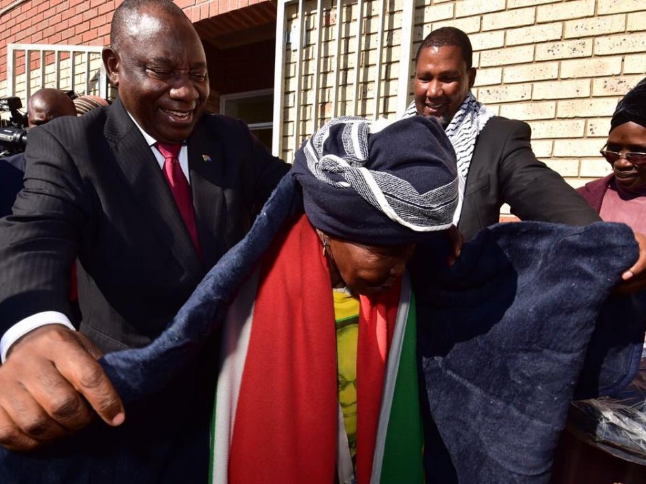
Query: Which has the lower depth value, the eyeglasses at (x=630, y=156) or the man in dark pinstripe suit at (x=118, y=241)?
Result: That's the man in dark pinstripe suit.
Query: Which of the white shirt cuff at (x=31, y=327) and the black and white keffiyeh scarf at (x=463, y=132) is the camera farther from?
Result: The black and white keffiyeh scarf lies farther out.
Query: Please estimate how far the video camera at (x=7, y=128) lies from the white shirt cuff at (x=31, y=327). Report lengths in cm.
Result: Somewhere around 175 centimetres.
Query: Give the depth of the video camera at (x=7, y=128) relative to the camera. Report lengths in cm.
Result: Its depth is about 216 centimetres.
